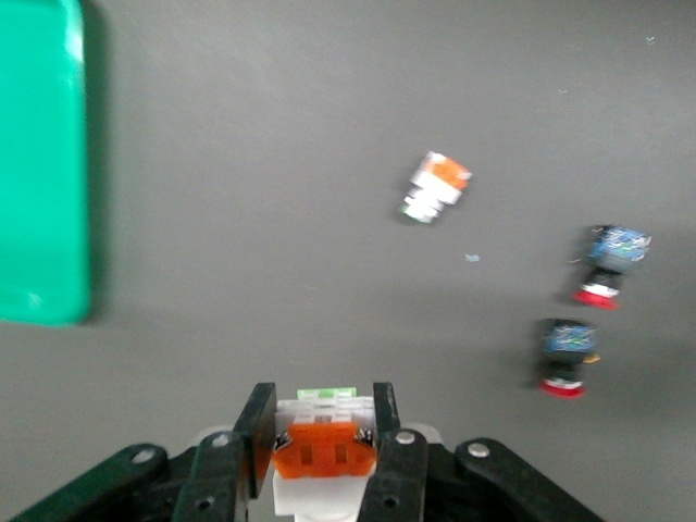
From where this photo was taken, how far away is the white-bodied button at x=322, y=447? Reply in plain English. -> 14.2 centimeters.
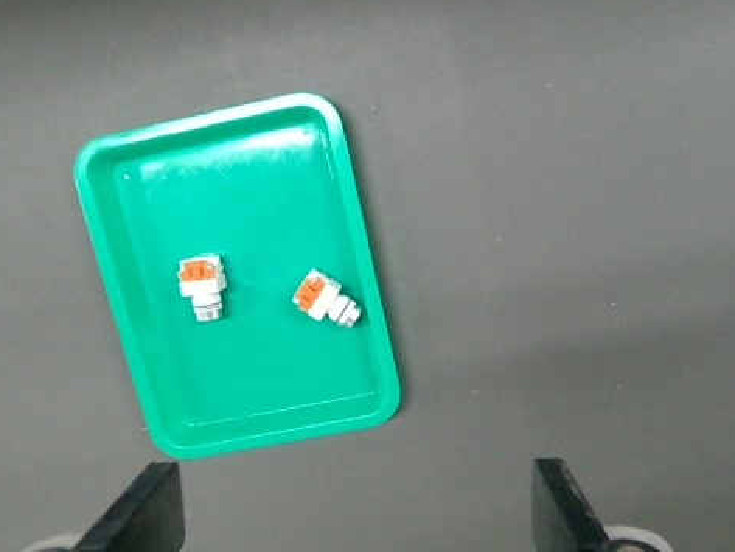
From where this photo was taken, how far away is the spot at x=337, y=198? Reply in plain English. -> 59.4 centimeters.
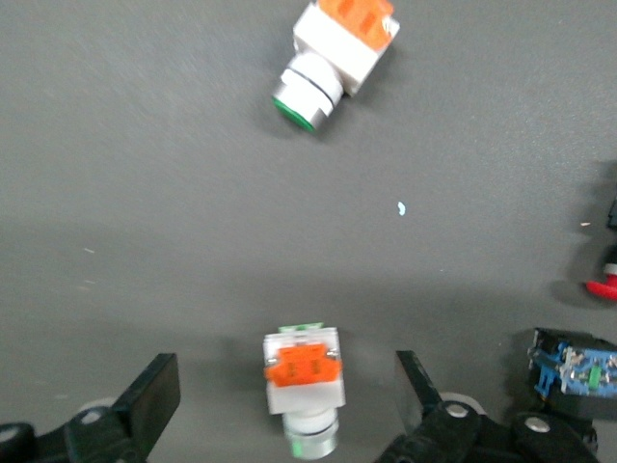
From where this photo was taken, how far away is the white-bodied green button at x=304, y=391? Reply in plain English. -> 18.3 centimeters.
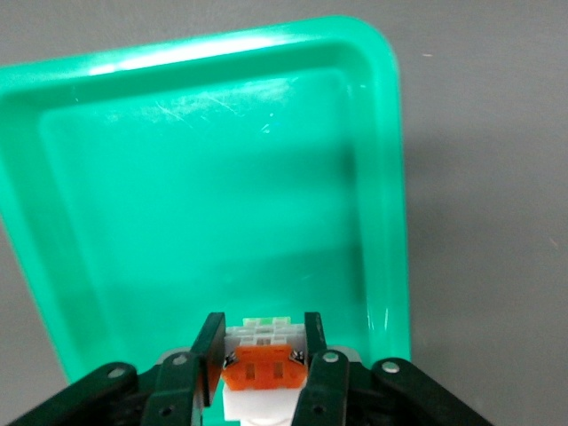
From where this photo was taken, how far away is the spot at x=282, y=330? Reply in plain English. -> 15.9 centimeters.
